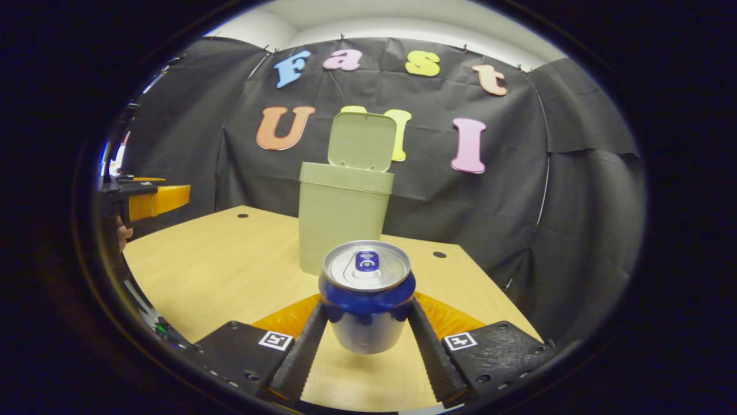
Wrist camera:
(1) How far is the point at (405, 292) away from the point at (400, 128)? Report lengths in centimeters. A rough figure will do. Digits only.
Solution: 84
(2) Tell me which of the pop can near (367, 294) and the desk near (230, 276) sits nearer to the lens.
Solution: pop can
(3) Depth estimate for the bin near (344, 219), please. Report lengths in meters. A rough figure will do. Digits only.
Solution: 0.38
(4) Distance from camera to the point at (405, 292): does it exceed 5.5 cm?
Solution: yes
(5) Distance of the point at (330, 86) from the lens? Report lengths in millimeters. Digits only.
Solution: 753
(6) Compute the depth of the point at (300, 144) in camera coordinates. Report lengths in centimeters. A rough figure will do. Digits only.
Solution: 81
